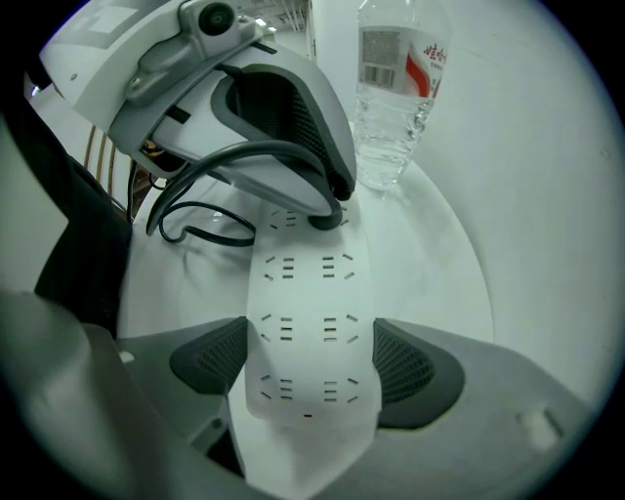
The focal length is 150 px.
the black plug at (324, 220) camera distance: 0.098 metres
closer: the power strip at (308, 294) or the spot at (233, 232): the power strip at (308, 294)
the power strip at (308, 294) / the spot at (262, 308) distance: 0.032 metres
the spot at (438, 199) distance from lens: 0.151 metres
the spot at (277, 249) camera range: 0.102 metres
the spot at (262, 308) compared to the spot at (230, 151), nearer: the spot at (230, 151)
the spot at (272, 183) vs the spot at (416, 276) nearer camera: the spot at (272, 183)
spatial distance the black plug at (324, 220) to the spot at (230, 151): 0.067 metres
